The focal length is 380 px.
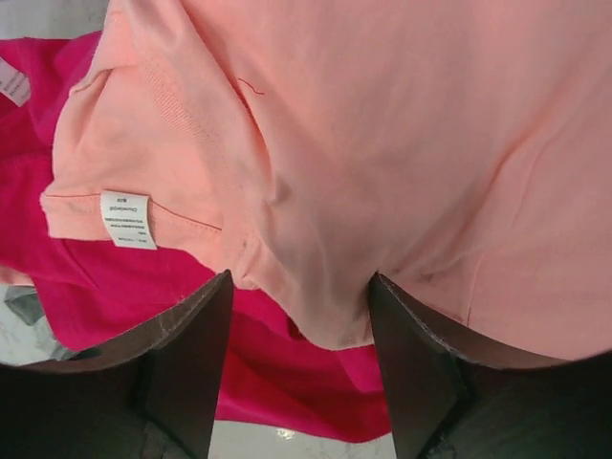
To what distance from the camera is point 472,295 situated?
5.61 inches

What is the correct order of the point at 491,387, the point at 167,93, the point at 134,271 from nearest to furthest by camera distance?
the point at 491,387
the point at 167,93
the point at 134,271

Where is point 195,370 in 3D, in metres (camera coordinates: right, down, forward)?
(-0.029, 0.037, 0.098)

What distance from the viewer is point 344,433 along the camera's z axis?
7.25 inches

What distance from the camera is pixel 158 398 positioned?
0.074 m

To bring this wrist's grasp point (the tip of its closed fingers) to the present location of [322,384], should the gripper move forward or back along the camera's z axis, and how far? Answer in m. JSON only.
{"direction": "forward", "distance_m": 0.045}

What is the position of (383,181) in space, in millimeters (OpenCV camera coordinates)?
(27, -17, 126)

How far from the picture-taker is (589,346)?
0.142 meters

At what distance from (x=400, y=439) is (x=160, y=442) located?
0.064 metres

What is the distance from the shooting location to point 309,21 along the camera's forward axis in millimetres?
120

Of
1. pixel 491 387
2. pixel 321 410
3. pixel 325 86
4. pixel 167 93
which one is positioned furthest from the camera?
pixel 321 410

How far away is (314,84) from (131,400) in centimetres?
10.1

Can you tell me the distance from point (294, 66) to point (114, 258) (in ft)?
0.560

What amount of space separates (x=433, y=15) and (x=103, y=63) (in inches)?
5.32

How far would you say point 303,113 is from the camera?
0.409 feet

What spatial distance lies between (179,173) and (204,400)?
108mm

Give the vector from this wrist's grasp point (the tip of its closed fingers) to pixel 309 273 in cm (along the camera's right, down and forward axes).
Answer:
(0.4, -0.5, -1.1)

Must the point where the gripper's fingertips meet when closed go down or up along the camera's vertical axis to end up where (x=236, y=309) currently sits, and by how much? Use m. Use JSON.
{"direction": "down", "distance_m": 0.021}

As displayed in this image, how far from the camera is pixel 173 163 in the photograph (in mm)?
175

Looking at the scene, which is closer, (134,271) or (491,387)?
(491,387)

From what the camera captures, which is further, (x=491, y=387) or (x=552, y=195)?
(x=552, y=195)

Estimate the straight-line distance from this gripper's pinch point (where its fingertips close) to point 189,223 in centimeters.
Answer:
7.7

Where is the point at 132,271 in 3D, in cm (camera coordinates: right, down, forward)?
(-10.4, 2.5, 22.6)

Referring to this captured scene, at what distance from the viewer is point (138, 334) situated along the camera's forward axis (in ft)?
0.287

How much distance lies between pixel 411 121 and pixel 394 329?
6.5cm

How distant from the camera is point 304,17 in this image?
0.395ft

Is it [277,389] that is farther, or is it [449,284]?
[277,389]
